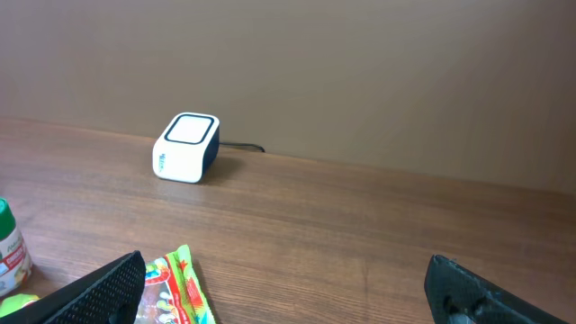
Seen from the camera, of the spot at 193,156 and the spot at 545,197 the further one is the spot at 545,197.
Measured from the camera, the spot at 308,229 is 414 millimetres away.
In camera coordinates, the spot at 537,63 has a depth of 488 millimetres.
